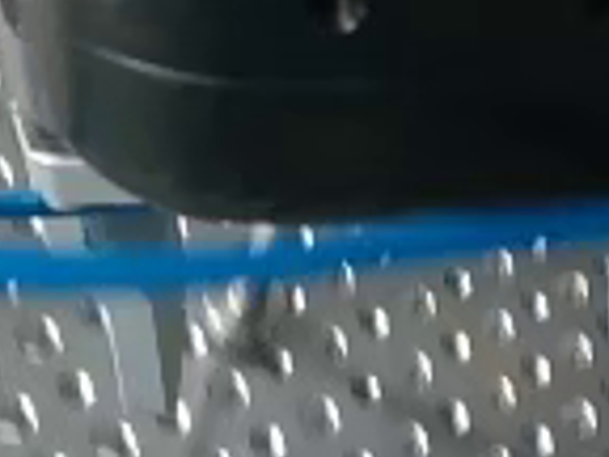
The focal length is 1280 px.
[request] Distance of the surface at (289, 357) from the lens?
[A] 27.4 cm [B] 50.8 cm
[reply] [A]
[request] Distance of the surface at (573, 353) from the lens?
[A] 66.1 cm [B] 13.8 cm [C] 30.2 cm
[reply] [C]
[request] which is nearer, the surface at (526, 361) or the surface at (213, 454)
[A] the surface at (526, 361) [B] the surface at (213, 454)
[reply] [B]
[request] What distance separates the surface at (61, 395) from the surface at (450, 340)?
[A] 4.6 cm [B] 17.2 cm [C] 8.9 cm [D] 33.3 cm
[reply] [C]
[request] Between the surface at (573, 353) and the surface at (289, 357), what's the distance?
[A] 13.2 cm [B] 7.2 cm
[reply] [B]
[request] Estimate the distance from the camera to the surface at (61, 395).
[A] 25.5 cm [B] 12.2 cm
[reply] [A]
